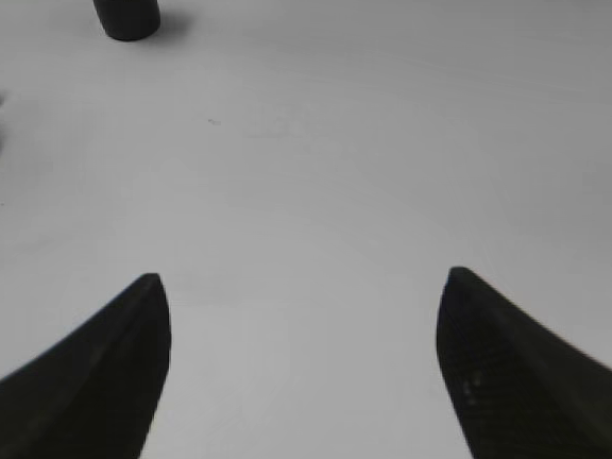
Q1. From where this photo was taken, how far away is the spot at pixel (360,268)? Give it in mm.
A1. ~352 millimetres.

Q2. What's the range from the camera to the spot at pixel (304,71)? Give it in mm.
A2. ~477 millimetres.

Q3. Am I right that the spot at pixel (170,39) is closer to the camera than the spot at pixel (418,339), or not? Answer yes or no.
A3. No.

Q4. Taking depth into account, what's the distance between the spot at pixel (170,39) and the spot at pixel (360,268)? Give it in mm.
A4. ~308 millimetres.

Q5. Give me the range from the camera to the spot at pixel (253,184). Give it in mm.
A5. ~396 millimetres.

